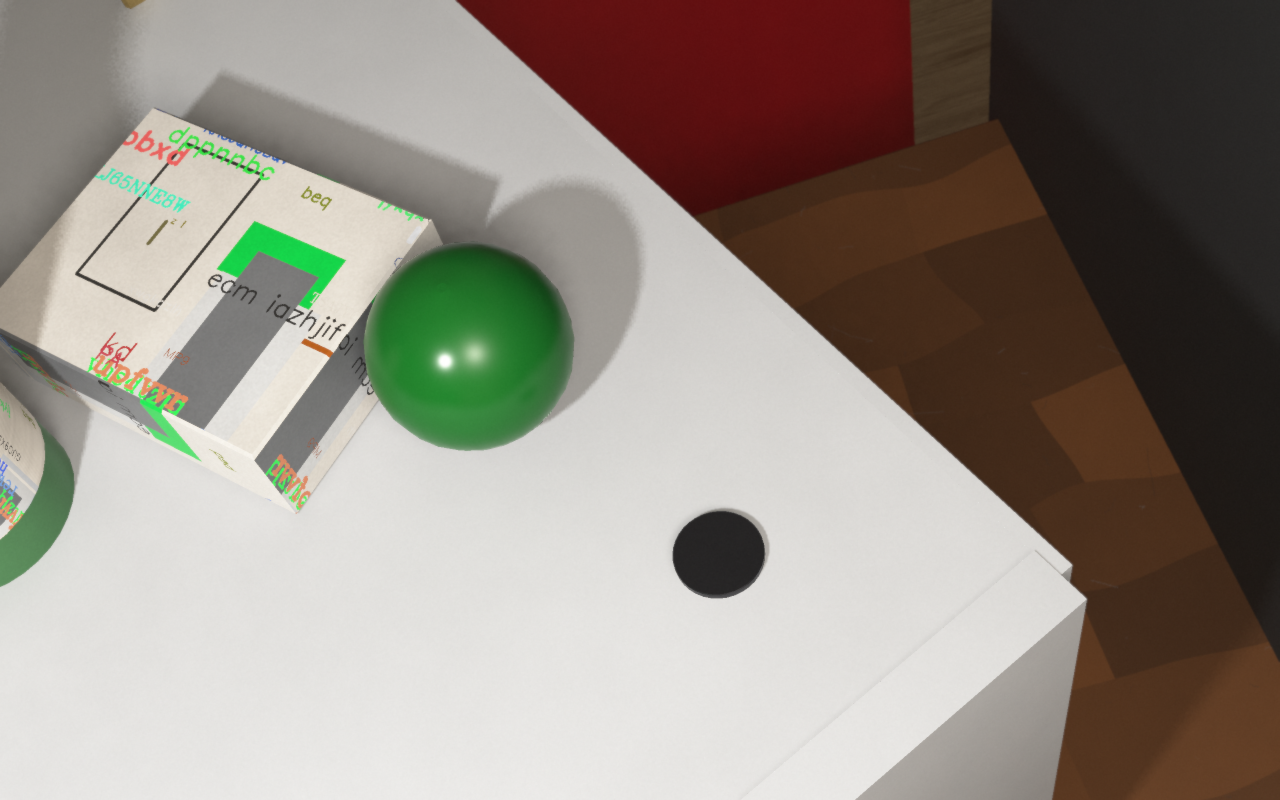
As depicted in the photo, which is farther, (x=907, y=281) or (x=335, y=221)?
(x=907, y=281)

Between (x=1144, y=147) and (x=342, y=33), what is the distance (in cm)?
31.1

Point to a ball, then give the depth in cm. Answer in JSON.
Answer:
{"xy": [469, 346], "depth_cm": 33.8}

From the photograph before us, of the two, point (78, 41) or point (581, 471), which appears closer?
point (581, 471)

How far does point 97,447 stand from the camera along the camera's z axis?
1.290 ft

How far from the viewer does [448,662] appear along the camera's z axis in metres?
0.349

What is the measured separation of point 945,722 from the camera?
32.5 centimetres

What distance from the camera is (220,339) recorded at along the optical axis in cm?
36.8

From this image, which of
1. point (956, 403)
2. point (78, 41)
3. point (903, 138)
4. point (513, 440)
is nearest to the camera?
point (513, 440)

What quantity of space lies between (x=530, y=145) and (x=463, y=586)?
12.3cm

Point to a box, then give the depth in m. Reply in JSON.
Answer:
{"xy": [213, 303], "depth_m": 0.373}

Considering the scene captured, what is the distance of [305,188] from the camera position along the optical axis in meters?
0.386

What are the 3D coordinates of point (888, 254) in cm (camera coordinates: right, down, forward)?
(11.7, -6.8, 76.3)

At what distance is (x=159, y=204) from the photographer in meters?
0.392

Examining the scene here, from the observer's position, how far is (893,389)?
0.726m

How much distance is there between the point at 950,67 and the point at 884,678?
156.0 cm

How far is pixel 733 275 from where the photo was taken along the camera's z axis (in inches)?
15.25

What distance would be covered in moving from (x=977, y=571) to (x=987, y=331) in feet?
1.341

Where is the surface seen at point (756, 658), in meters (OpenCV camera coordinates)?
(0.024, 0.054, 0.338)
